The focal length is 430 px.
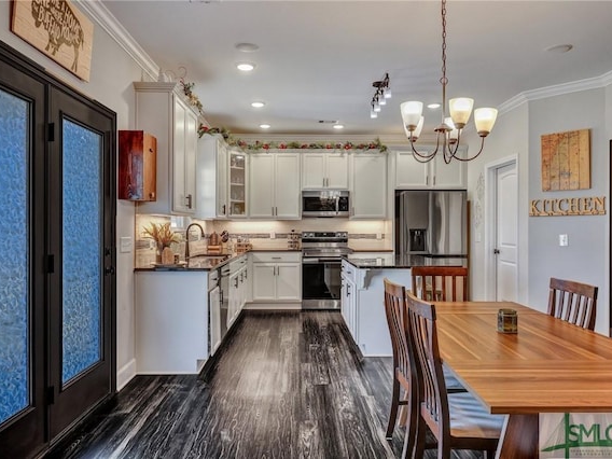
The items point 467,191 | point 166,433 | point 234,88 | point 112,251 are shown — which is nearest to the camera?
point 166,433

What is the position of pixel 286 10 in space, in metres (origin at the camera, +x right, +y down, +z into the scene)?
(-0.13, -1.44, 2.85)

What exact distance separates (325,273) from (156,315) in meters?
3.08

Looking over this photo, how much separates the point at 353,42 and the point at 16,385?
3.09m

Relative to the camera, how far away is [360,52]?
11.6 ft

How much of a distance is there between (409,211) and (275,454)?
176 inches

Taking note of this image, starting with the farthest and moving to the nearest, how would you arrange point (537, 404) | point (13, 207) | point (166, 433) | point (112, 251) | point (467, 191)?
point (467, 191)
point (112, 251)
point (166, 433)
point (13, 207)
point (537, 404)

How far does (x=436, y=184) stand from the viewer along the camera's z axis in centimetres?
643

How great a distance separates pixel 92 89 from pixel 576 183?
14.4 ft

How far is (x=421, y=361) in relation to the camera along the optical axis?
188 centimetres

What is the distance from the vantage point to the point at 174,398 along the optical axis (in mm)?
3101

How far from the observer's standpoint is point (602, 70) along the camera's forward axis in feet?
13.1

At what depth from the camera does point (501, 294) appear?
17.7 feet

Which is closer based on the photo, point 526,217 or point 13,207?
point 13,207

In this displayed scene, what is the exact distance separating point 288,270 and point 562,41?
4178 millimetres

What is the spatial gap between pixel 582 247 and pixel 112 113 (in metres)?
4.44

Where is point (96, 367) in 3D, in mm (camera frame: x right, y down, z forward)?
(-1398, 923, 2889)

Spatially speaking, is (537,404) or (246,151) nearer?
(537,404)

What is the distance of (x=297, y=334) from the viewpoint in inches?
192

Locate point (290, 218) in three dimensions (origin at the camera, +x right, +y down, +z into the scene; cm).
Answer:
(-24, -17, 655)

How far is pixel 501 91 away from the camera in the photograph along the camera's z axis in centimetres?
459

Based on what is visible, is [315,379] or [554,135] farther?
[554,135]

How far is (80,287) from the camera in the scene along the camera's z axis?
2.73 metres
